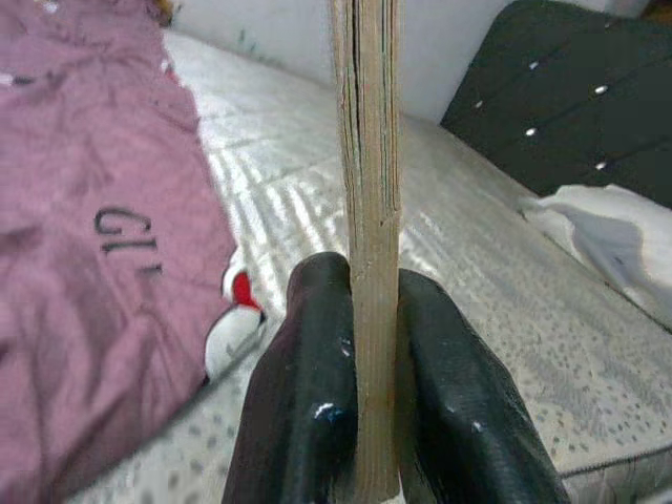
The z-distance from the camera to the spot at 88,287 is 0.258 meters.
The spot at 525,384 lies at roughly 0.446 meters from the camera.
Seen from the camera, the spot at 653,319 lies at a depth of 0.847 meters.
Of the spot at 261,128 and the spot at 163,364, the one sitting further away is the spot at 261,128.
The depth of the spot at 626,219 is 0.920 meters.
